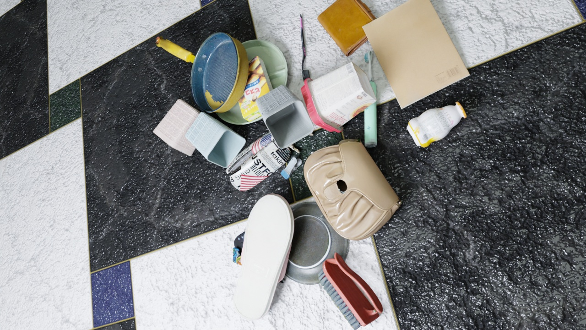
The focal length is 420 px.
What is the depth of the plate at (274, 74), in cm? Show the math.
Opposite edges: (267, 40), (237, 125)
True size parallel to the image plane: about 22.8 cm
Size in pixels = sqrt((267 - 237)^2 + (125 - 40)^2) = 90 px
Depth = focal length * true size / size in pixels = 420 * 22.8 / 90 = 106.4 cm
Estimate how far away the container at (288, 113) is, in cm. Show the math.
Opposite edges: (271, 90), (299, 140)
True size parallel to the image plane: about 12.7 cm
Size in pixels = sqrt((299 - 271)^2 + (140 - 90)^2) = 57 px
Depth = focal length * true size / size in pixels = 420 * 12.7 / 57 = 93.6 cm
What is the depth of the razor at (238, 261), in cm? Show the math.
Opposite edges: (232, 254), (284, 277)
True size parallel to the image plane: about 12.9 cm
Size in pixels = sqrt((284 - 232)^2 + (277 - 254)^2) = 57 px
Depth = focal length * true size / size in pixels = 420 * 12.9 / 57 = 95.1 cm
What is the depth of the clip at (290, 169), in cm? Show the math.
Opposite edges: (300, 158), (283, 177)
True size parallel to the image plane: about 5.8 cm
Size in pixels = sqrt((300 - 283)^2 + (177 - 158)^2) = 25 px
Depth = focal length * true size / size in pixels = 420 * 5.8 / 25 = 97.4 cm
